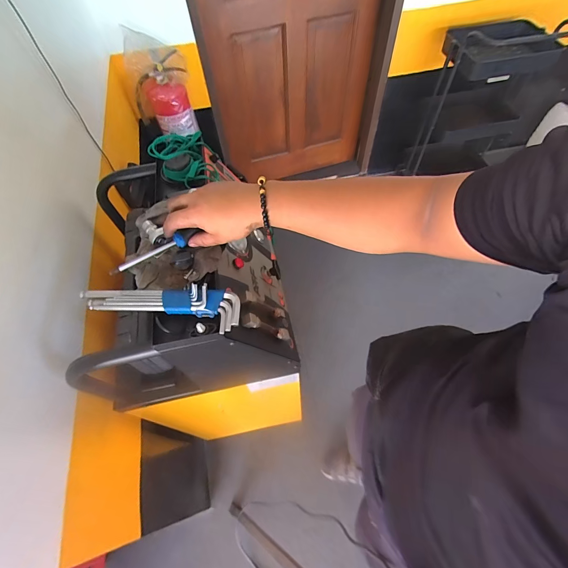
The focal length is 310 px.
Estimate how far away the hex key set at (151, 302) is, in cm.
42.0
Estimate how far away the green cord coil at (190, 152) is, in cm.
60.2
